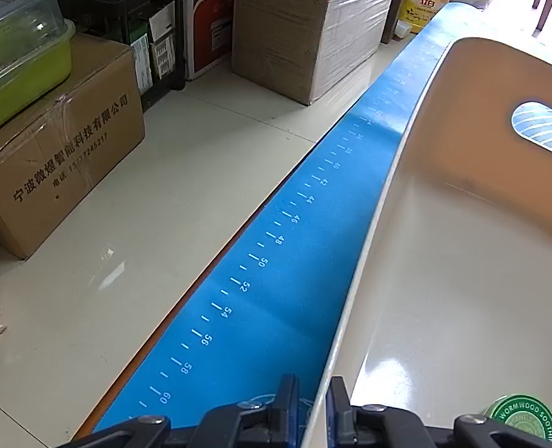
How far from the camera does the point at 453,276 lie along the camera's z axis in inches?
10.83

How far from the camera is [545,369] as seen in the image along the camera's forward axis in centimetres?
23.7

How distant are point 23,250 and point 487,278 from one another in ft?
2.53

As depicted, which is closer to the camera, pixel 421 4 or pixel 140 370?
pixel 140 370

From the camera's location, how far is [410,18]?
1.32 meters

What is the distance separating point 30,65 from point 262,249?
596 millimetres

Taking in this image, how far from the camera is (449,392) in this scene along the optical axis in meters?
0.23

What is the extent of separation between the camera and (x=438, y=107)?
0.908 feet

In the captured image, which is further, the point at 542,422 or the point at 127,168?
the point at 127,168

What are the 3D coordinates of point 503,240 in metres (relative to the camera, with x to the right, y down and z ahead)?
(0.161, 0.009, 0.295)

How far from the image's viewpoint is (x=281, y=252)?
280 mm

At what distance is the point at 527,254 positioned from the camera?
290mm

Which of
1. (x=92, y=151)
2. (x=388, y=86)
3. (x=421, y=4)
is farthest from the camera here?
(x=421, y=4)

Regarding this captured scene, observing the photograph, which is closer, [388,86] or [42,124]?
[388,86]

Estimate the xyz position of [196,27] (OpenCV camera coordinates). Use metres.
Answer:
(-0.192, -0.467, 0.998)

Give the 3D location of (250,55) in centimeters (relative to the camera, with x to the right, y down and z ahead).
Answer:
(-6.9, -41.5, 107.1)

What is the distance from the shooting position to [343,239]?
0.29 meters

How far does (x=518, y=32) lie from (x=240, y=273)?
524 mm

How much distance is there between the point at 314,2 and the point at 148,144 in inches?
18.21

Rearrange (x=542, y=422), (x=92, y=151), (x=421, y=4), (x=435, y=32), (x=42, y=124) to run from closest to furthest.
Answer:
(x=542, y=422)
(x=435, y=32)
(x=42, y=124)
(x=92, y=151)
(x=421, y=4)

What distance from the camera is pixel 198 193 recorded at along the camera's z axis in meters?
0.90

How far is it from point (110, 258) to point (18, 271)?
0.19 meters

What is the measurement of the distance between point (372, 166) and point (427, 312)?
12.3 cm
